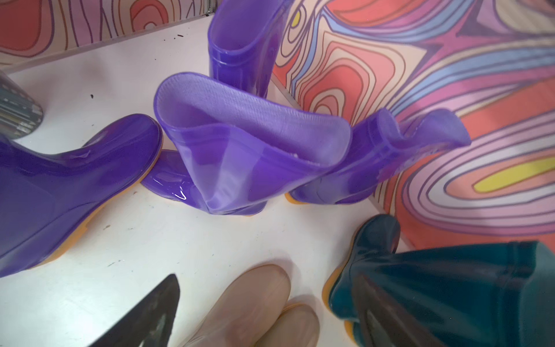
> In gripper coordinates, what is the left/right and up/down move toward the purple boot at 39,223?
9.1 inches to the left, 1.6 inches down.
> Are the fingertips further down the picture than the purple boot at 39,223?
Yes.
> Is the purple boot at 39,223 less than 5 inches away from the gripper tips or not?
No.
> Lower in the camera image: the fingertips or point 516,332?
Point 516,332.
